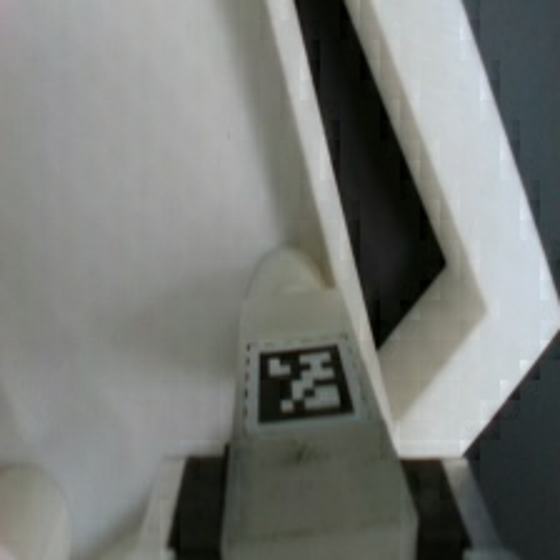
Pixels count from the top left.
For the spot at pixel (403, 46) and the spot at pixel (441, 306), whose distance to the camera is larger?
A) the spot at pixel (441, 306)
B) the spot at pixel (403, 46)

A) the spot at pixel (441, 306)

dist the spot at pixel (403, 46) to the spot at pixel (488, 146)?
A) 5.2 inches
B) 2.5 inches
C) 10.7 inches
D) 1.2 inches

D) 1.2 inches

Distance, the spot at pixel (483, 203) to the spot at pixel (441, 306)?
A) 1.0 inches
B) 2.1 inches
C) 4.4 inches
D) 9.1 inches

A) 1.0 inches

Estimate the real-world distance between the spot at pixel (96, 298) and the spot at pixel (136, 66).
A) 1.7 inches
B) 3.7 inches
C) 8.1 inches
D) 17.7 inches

A) 1.7 inches

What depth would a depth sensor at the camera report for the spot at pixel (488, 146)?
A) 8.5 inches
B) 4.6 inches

B) 4.6 inches

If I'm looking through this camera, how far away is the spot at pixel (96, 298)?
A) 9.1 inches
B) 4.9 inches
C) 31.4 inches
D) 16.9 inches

B) 4.9 inches

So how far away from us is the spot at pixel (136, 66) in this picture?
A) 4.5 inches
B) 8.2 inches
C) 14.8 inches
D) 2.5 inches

A) 4.5 inches

